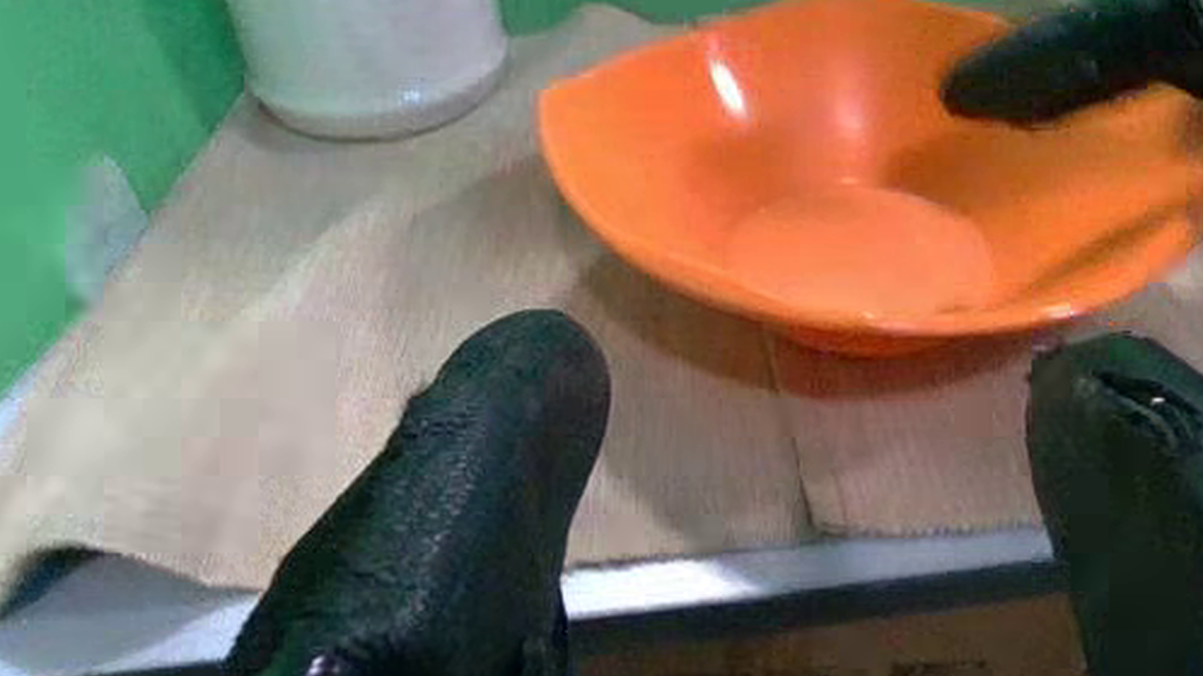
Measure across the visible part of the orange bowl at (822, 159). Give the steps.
Physical span ≈ 18.8 cm
Edge pixels: (547, 91), (1185, 250)
Span in pixels = sqrt((1185 - 547)^2 + (250 - 91)^2) = 658 px
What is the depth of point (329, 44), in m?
0.380
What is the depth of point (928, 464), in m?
0.265
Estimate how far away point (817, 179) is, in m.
0.362
